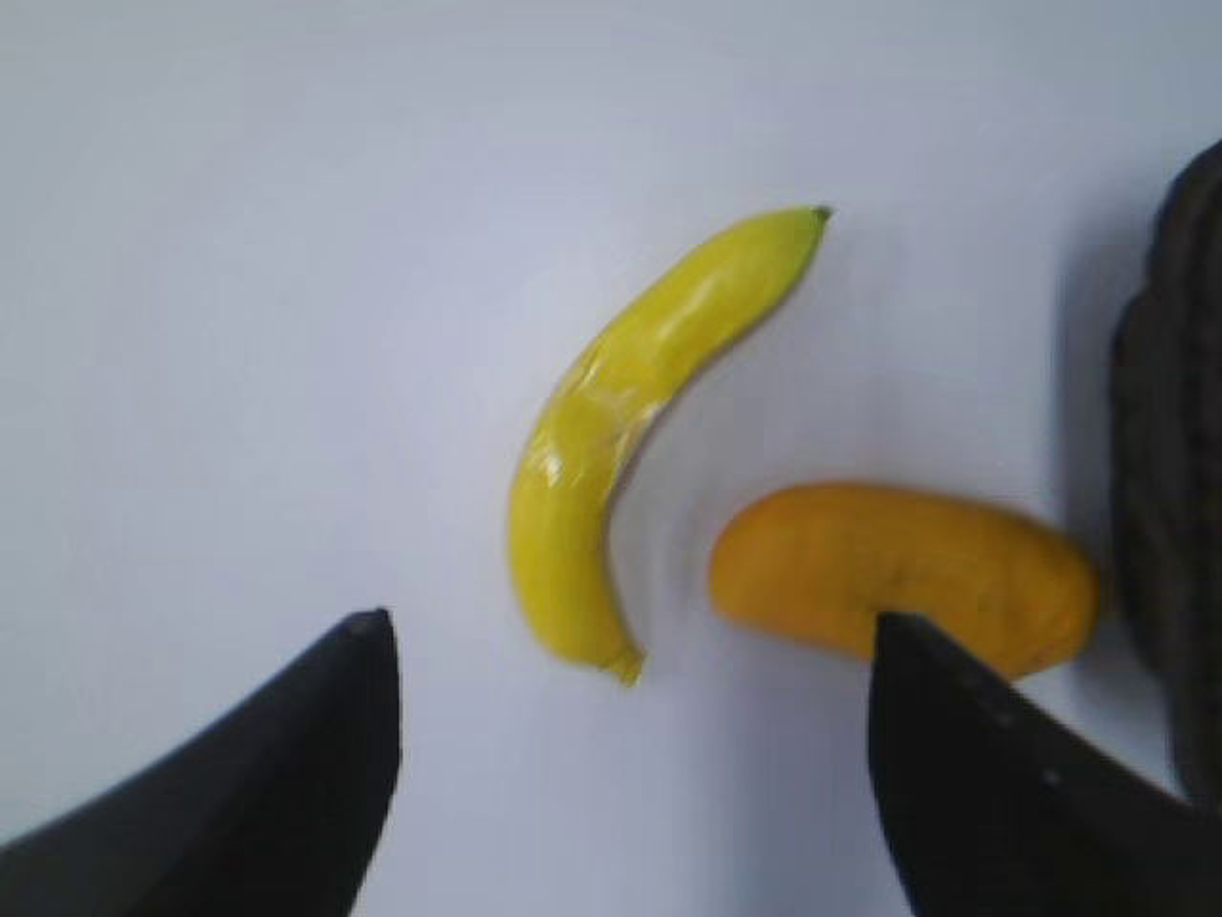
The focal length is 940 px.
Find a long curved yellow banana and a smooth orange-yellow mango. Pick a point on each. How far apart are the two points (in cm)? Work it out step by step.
Long curved yellow banana: pixel (623, 430), depth ≈ 30.4 cm
Smooth orange-yellow mango: pixel (898, 574), depth ≈ 30.1 cm
Offset across the image ≈ 9.9 cm
Depth offset = 30.4 - 30.1 = 0.3 cm
Distance = √(offset across the image² + depth offset²) = √(9.9² + 0.3²) = 9.9 cm
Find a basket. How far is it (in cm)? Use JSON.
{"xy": [1169, 478], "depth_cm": 27.9}
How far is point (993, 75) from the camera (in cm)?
33.2
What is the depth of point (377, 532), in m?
0.33
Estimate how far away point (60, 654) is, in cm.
32.5
